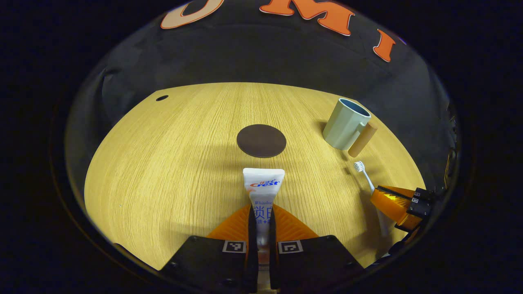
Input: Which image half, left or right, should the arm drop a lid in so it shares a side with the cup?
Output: Right.
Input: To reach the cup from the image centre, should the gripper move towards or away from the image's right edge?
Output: Towards.
